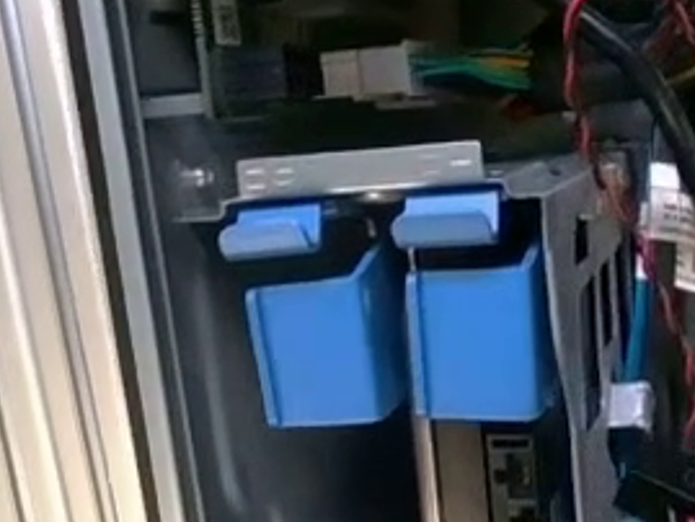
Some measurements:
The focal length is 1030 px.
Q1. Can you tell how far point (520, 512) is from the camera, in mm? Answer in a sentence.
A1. The estimated depth of point (520, 512) from the camera is 179 mm.

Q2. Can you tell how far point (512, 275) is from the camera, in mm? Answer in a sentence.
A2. The estimated depth of point (512, 275) from the camera is 168 mm.

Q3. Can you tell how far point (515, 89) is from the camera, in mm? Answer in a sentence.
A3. The estimated depth of point (515, 89) from the camera is 241 mm.

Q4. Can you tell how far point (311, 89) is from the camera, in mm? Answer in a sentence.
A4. The estimated depth of point (311, 89) from the camera is 206 mm.

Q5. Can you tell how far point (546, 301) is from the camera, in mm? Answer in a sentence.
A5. The estimated depth of point (546, 301) from the camera is 171 mm.

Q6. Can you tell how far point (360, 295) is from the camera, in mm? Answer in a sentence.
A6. The estimated depth of point (360, 295) from the camera is 180 mm.

